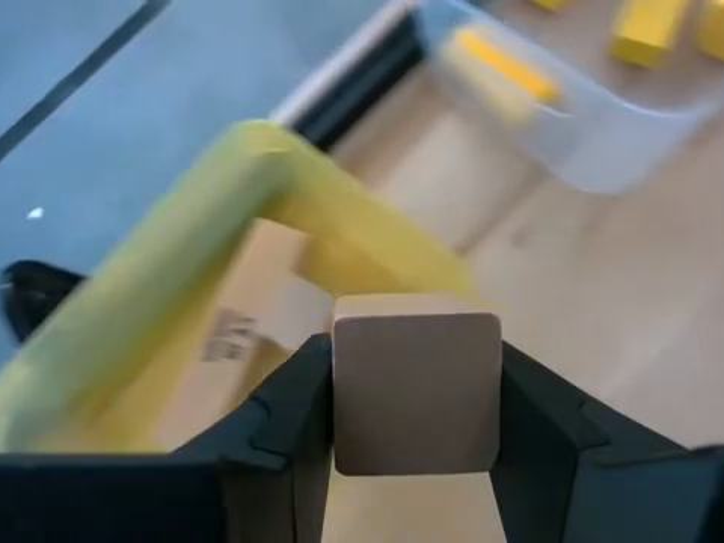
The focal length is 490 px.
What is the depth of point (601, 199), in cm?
23.4
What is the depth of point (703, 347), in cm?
20.8
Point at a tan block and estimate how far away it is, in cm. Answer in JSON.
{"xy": [415, 388], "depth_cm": 8.6}
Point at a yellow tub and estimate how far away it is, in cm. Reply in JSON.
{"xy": [239, 240], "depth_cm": 25.3}
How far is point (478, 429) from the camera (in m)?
0.09
